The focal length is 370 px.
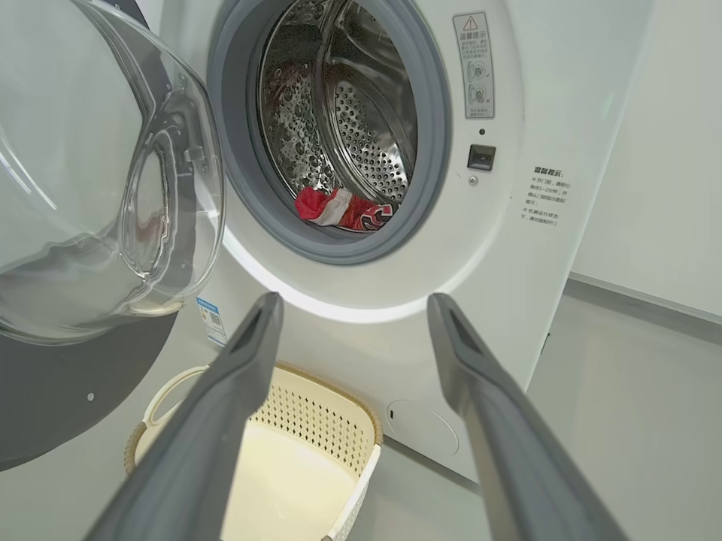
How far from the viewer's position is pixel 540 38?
0.257 m

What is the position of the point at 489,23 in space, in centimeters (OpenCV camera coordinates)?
(9.8, -18.8, 28.0)

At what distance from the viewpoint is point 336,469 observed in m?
0.536

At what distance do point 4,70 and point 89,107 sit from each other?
0.046 m

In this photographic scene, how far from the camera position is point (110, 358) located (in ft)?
1.077

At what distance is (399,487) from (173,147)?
521mm

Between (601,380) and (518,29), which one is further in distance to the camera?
(601,380)

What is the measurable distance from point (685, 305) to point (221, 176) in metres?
0.960

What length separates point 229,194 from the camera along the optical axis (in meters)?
0.525

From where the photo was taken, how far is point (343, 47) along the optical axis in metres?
0.704

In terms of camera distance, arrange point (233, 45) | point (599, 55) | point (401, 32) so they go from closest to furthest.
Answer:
1. point (599, 55)
2. point (401, 32)
3. point (233, 45)

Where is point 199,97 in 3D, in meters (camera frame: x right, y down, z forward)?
(-0.154, -0.166, 0.341)

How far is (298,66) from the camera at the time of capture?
65.4cm

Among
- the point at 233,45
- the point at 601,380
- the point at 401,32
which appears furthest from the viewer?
the point at 601,380

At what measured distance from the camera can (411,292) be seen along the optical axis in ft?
1.433

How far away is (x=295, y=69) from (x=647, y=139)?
0.674 meters

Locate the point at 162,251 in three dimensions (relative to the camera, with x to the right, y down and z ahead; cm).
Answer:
(-15.6, -1.5, 28.1)

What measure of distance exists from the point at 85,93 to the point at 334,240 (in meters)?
0.308

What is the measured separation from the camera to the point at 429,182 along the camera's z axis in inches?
14.22

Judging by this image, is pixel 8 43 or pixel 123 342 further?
pixel 123 342

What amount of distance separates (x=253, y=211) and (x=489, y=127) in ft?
1.080

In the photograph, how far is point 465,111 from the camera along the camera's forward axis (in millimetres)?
320

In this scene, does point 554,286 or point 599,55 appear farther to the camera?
point 554,286
